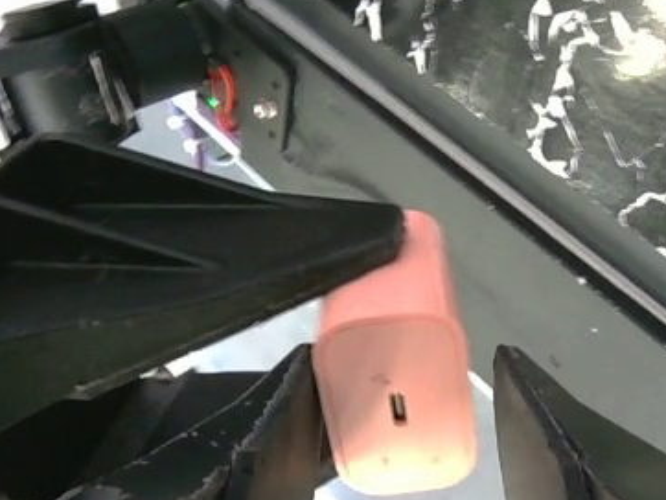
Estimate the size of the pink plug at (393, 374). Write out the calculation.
Physical span: about 4.4 cm
Edge pixels: (372, 273), (419, 491)
Span in the image = sqrt((419 - 372)^2 + (491 - 273)^2) = 223 px
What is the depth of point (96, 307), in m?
0.119
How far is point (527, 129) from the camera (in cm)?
34.3
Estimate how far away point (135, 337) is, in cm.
11.8
